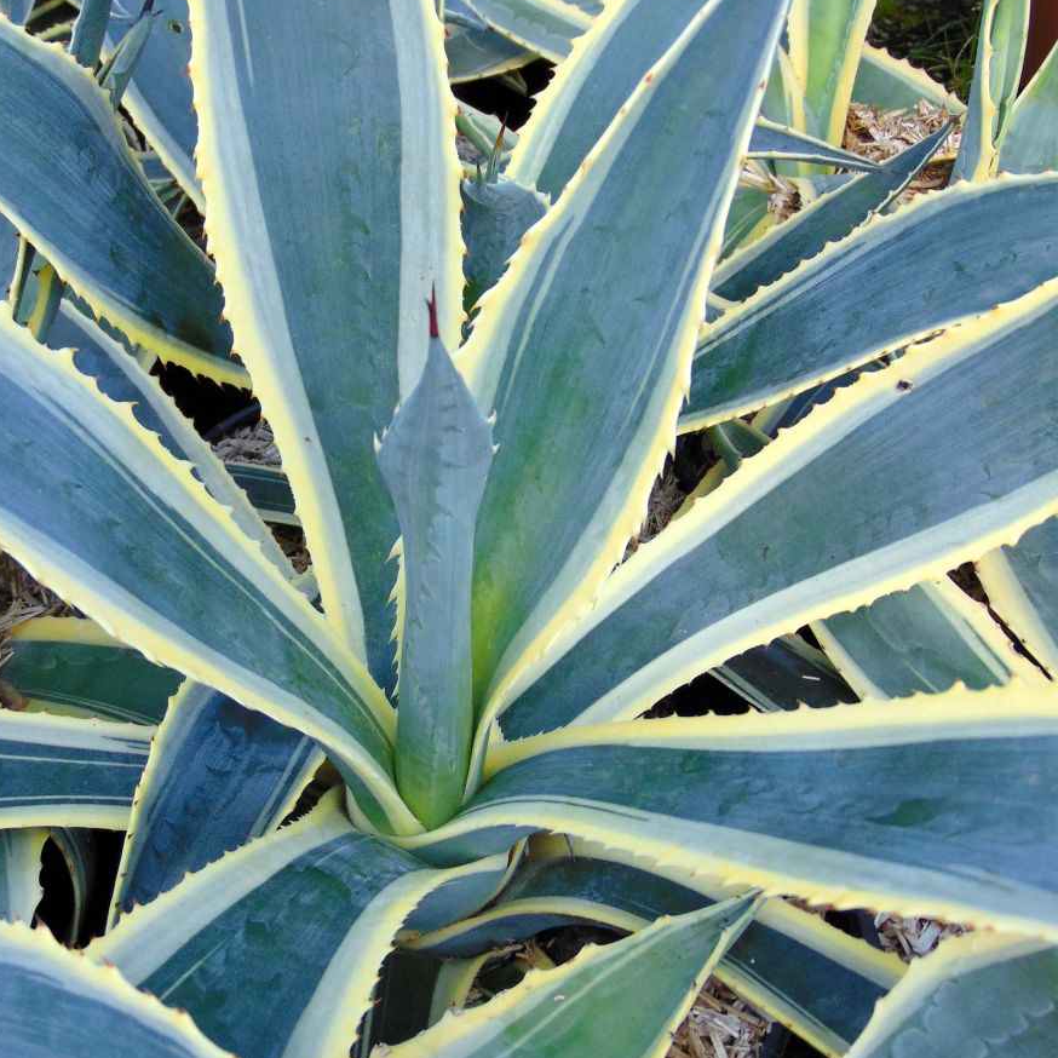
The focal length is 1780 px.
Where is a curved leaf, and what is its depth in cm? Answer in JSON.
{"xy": [277, 944], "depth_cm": 84.1}
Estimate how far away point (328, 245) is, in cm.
94.5
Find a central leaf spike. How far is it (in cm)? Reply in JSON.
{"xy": [437, 579], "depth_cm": 80.1}
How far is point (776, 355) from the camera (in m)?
1.06
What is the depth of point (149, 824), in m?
0.94
